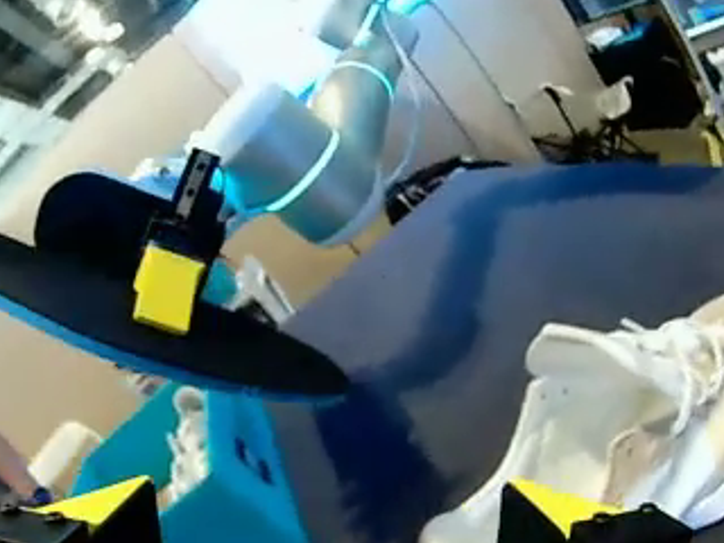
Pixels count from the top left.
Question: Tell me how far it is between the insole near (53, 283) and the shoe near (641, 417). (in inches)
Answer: 10.9 in.

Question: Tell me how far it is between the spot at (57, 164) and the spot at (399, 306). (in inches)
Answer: 89.6 in.

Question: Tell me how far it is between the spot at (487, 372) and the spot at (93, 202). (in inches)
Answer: 15.8 in.

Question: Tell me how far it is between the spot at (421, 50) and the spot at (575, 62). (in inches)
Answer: 37.2 in.

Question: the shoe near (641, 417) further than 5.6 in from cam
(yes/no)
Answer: Yes.

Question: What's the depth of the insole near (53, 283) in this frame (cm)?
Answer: 15.5 cm.

